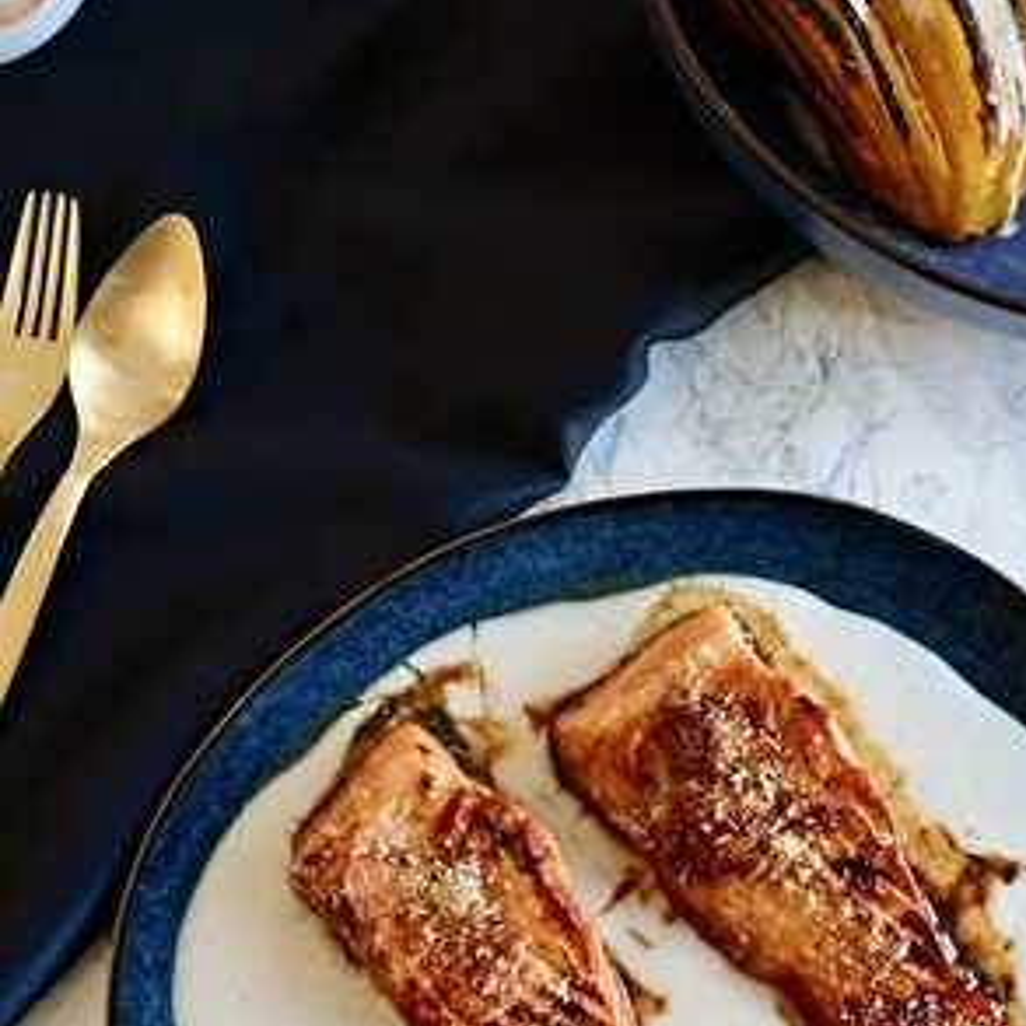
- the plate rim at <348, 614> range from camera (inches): 39
